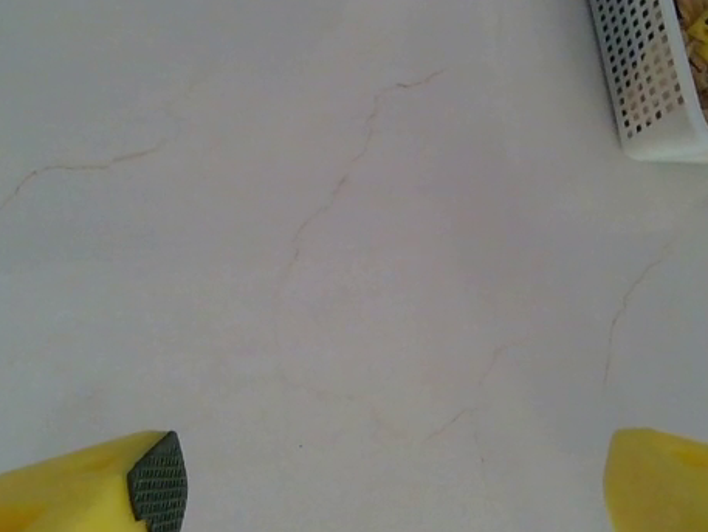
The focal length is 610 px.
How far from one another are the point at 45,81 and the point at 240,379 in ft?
0.683

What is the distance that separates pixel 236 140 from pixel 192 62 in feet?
0.191

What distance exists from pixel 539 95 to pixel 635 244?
0.508 ft

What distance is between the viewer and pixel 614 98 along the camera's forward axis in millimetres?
530

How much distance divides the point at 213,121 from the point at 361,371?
18.7 cm

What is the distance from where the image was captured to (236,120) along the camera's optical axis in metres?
0.399

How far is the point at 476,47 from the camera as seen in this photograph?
49.4 centimetres

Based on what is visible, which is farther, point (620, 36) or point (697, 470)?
point (620, 36)

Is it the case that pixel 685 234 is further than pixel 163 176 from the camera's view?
Yes

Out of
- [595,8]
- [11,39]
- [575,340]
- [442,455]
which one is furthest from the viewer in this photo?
[595,8]

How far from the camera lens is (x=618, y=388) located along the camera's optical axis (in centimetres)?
48.0

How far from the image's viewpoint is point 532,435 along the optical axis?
43.9 centimetres

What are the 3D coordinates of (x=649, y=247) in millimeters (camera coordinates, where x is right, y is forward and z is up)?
(262, 526, 16)

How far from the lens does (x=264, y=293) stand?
15.07 inches

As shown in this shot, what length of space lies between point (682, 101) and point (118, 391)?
436 mm

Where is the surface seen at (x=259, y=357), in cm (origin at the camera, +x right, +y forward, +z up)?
(-5.6, 37.4, -5.5)

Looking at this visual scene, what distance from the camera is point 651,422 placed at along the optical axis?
0.485 meters

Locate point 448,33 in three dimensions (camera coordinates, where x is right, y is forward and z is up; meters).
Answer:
(0.077, 0.485, 0.190)

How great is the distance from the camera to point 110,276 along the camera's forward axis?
0.351 m

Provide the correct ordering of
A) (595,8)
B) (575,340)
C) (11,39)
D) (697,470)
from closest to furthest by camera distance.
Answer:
1. (697,470)
2. (11,39)
3. (575,340)
4. (595,8)

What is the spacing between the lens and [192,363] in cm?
35.8

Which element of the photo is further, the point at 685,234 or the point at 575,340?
the point at 685,234

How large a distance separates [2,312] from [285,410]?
0.534 feet
